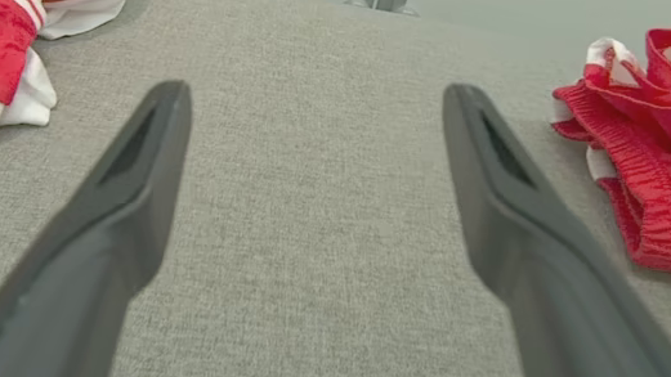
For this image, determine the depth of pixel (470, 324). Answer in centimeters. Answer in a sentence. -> Pixel (470, 324) is at a depth of 26.2 centimetres.
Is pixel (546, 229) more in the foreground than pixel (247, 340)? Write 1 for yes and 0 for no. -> 1
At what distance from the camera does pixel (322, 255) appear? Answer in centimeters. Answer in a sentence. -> The z-distance from the camera to pixel (322, 255) is 26.9 centimetres.
